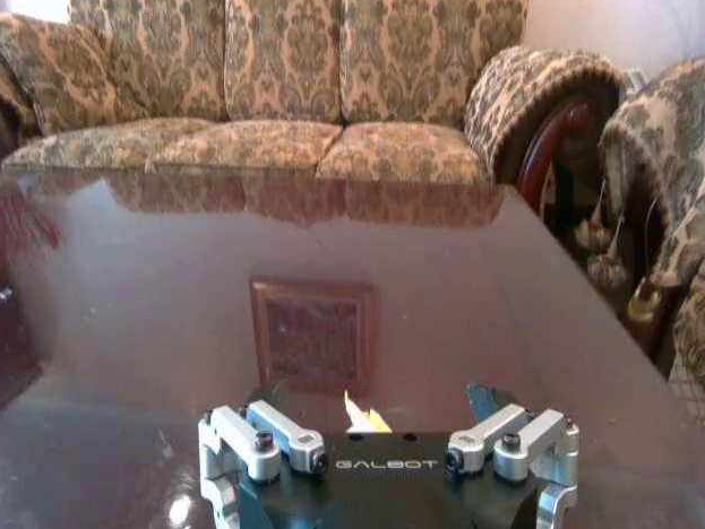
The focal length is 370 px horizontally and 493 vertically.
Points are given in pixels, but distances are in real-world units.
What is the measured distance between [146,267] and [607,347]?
49.9 centimetres

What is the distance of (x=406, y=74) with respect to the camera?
60.14 inches

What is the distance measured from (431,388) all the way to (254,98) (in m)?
1.577

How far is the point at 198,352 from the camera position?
322 mm

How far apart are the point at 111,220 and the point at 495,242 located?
58.5cm

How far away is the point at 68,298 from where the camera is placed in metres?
0.394

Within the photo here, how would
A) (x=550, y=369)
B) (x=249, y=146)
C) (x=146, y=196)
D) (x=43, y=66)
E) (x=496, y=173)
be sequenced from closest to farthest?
(x=550, y=369)
(x=146, y=196)
(x=496, y=173)
(x=249, y=146)
(x=43, y=66)

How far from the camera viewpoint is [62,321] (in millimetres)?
360

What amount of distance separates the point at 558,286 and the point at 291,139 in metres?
1.001

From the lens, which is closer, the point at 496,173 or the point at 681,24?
the point at 496,173

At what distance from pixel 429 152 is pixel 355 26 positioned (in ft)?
2.230

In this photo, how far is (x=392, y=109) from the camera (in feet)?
5.119

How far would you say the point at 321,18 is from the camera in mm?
1570

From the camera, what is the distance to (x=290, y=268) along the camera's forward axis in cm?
45.2

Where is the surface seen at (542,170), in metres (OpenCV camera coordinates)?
(0.540, -0.202, 1.040)

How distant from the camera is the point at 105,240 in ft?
1.702

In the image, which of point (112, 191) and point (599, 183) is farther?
point (599, 183)

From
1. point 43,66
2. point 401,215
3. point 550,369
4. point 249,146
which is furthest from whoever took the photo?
point 43,66

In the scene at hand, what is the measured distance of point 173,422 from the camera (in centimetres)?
25.9

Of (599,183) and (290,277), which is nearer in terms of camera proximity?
(290,277)

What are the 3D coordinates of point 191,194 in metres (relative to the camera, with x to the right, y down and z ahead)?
(-0.300, -0.098, 0.687)

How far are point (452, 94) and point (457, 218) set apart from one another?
3.528 feet

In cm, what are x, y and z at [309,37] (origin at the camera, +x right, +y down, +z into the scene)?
(-18.5, -73.0, 158.4)
